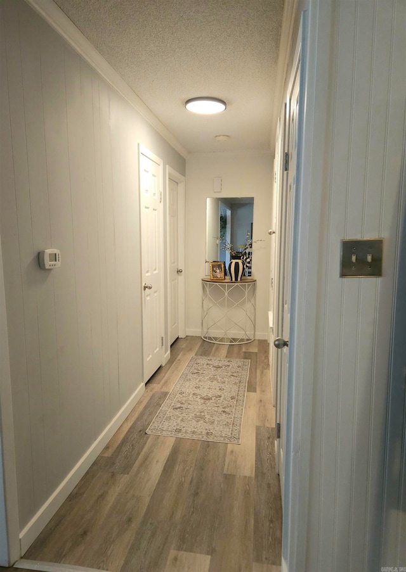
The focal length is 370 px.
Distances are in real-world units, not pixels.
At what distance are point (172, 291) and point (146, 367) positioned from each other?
4.53 ft

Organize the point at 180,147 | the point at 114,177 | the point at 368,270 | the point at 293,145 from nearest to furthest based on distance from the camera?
the point at 368,270 → the point at 293,145 → the point at 114,177 → the point at 180,147

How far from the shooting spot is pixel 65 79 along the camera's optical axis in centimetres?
182

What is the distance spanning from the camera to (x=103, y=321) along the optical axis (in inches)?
91.8

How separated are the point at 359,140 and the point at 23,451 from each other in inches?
67.1

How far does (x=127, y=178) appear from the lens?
2707mm

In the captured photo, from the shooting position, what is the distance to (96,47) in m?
2.04

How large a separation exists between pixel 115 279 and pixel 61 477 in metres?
1.22

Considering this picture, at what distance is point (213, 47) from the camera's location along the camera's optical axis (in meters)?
2.04

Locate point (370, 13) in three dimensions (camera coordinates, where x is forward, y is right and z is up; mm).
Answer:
(971, 445, 724)

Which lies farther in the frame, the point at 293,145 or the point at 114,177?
the point at 114,177

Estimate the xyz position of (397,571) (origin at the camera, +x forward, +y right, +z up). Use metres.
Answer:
(1.09, 0.58, -0.85)

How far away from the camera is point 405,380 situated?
3.40 feet

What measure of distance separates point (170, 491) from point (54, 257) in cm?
135

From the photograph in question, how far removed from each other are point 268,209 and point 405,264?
3685 mm

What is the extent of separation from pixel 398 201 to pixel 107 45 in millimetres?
1844

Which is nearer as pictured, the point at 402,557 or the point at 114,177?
the point at 402,557

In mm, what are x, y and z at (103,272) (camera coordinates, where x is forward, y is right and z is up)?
(2314, -628, 84)

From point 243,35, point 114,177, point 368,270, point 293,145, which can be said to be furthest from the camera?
point 114,177

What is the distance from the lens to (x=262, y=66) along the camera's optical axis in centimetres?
226

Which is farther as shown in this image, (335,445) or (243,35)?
(243,35)

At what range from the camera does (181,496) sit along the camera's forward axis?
190 cm

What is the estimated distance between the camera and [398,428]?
1.05 meters
